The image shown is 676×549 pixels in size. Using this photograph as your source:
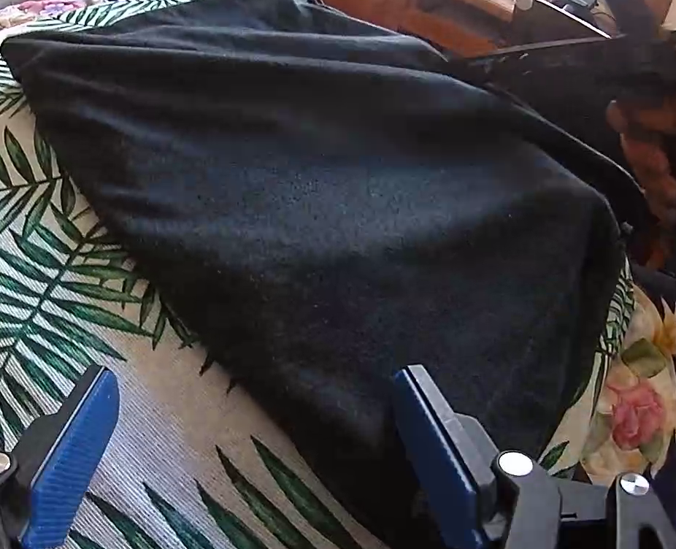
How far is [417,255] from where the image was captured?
16.7 cm

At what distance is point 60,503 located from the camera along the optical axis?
66mm

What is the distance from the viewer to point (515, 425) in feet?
0.472

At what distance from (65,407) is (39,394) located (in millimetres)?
42

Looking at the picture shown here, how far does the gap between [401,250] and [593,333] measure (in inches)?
4.31

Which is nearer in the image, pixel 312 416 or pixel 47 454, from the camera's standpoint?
pixel 47 454

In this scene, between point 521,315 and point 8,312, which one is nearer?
point 8,312

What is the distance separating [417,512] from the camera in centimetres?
11.4

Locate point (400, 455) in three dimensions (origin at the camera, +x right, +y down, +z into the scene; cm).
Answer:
(1.9, 4.9, 11.7)

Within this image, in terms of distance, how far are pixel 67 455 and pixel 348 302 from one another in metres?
0.097

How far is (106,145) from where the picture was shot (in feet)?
0.568

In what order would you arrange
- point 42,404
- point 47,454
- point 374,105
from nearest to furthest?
point 47,454
point 42,404
point 374,105

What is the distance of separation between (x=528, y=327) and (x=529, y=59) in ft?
0.539

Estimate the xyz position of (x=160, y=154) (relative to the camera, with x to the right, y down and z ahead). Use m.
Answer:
(-0.073, -0.050, 0.174)

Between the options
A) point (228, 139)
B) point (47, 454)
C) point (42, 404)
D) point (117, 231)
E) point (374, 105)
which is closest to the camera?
point (47, 454)

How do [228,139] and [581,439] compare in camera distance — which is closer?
[581,439]

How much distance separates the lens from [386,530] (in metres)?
0.116

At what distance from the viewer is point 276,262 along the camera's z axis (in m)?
0.148

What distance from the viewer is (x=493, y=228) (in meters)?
0.187

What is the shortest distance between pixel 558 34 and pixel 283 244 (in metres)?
0.699

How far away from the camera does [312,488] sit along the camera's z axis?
121mm

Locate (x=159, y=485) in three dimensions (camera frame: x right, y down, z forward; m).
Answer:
(-0.047, 0.059, 0.109)

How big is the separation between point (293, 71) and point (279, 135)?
4.2cm
